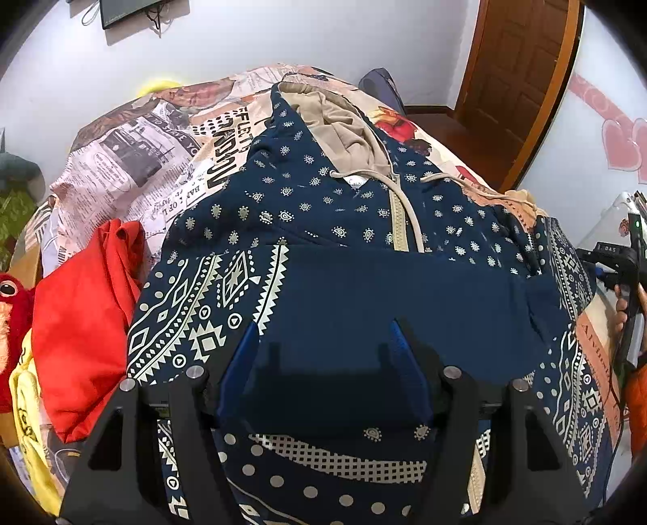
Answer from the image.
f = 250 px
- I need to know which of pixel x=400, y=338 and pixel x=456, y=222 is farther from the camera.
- Between pixel x=400, y=338 and pixel x=456, y=222, the object deeper in the scene is pixel x=456, y=222.
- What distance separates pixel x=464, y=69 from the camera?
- Seen from the camera, pixel x=464, y=69 lies at a depth of 1.267 m.
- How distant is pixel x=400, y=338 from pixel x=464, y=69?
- The distance from pixel x=464, y=69 to pixel x=400, y=338 is 2.209 m.
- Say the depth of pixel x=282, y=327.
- Measured from the camera, pixel x=282, y=327 is 0.162 m away.
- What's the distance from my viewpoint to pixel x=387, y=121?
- From the lens, pixel x=387, y=121 is about 0.430 m away.
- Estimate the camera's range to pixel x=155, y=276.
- Pixel x=155, y=276 sits 0.193 m from the camera.
